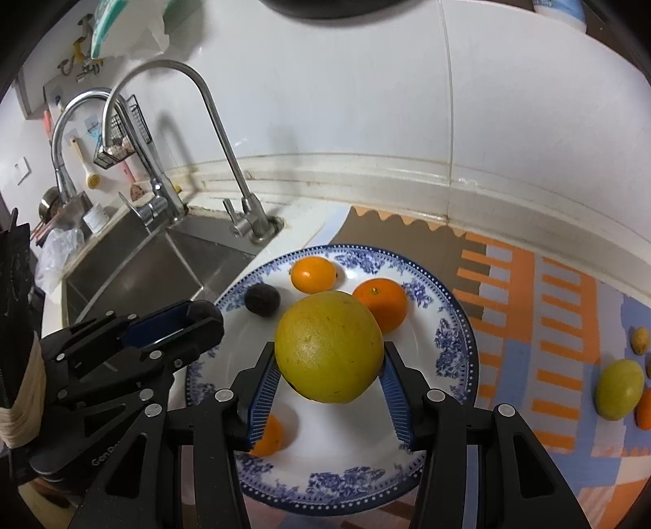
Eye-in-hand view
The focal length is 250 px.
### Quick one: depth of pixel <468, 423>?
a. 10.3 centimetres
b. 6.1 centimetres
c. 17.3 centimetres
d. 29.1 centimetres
b. 6.1 centimetres

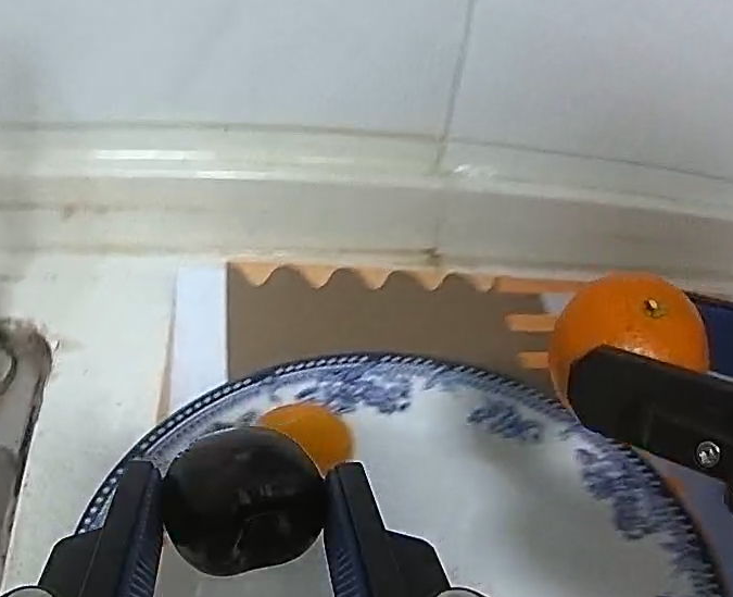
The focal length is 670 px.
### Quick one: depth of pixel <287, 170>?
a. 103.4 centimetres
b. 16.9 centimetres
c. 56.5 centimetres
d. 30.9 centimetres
d. 30.9 centimetres

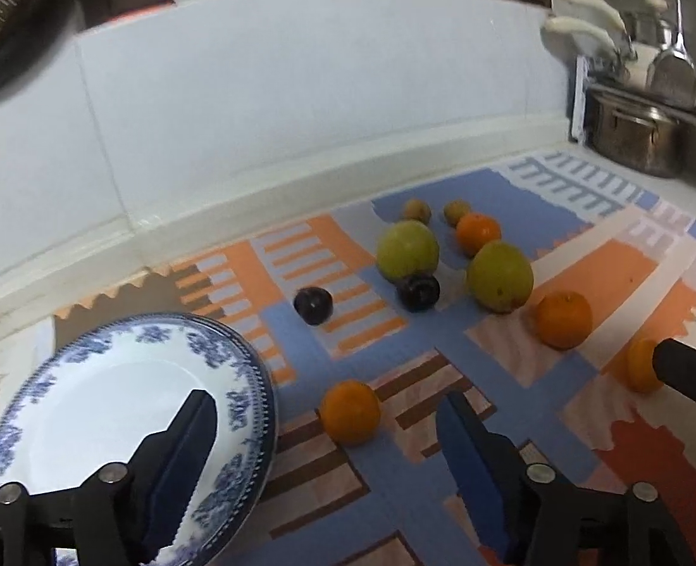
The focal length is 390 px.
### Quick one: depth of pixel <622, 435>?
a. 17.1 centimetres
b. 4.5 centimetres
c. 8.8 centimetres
a. 17.1 centimetres

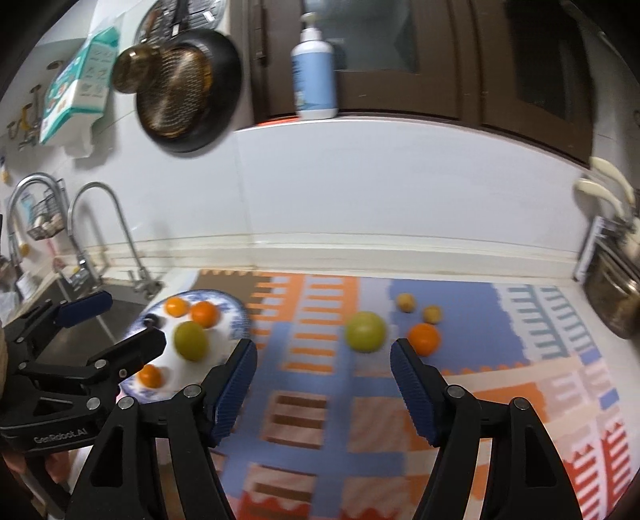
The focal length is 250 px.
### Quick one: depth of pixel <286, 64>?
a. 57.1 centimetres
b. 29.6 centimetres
b. 29.6 centimetres

